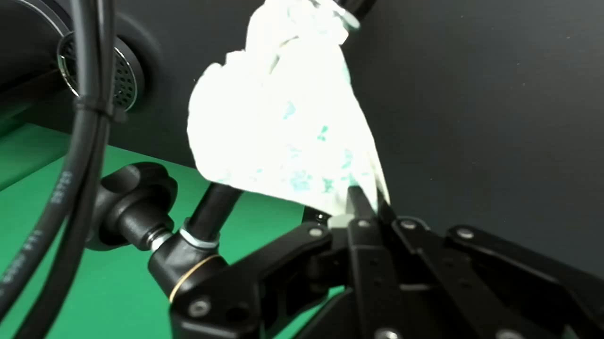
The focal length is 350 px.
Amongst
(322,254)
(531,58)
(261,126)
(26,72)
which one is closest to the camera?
(322,254)

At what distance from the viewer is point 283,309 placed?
108 millimetres

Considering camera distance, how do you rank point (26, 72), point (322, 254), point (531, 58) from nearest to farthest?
point (322, 254) < point (531, 58) < point (26, 72)

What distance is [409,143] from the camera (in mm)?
382

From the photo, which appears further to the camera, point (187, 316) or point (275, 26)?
point (275, 26)

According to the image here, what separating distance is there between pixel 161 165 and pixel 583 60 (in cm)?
36.2

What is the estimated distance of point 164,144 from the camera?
45.2 centimetres

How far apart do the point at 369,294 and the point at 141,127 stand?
431 millimetres

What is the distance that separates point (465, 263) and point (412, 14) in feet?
0.891

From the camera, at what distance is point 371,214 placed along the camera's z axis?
0.453 feet

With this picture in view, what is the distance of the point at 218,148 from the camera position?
0.530 feet

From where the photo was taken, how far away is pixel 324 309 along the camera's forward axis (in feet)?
0.292

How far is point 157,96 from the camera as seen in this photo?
410 millimetres

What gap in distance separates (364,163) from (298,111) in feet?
0.127

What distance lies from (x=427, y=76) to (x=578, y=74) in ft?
0.420

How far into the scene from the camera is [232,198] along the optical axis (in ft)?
0.681

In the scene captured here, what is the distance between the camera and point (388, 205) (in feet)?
0.483

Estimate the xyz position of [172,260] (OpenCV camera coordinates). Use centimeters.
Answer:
(-8.0, 5.4, 21.1)

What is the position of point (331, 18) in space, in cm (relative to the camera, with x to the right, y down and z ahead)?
(1.4, -7.4, 16.8)

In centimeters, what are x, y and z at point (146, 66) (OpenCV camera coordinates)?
(-17.7, -11.8, 38.9)

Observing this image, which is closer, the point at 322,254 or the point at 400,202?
the point at 322,254

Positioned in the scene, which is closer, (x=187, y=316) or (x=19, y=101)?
(x=187, y=316)

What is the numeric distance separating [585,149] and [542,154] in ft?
0.121
